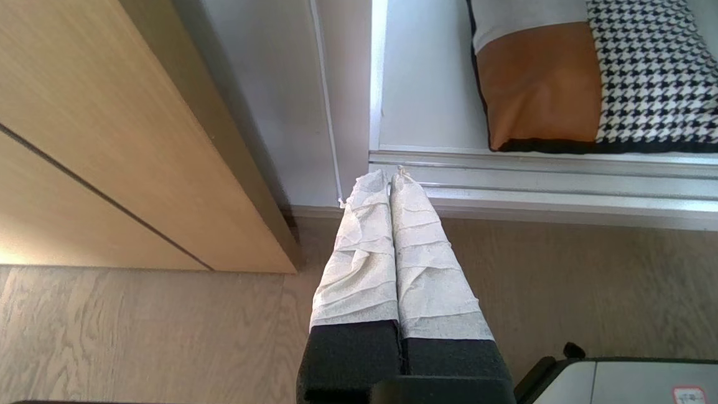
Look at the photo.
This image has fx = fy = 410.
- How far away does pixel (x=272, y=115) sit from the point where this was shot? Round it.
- 0.46 m
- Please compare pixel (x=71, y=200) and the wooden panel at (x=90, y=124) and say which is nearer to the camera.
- The wooden panel at (x=90, y=124)
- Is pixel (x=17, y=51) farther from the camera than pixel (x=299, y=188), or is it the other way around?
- Pixel (x=299, y=188)
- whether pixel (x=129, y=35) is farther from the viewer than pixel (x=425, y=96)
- No
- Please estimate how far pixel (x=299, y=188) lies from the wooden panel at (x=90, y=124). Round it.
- 0.37 m
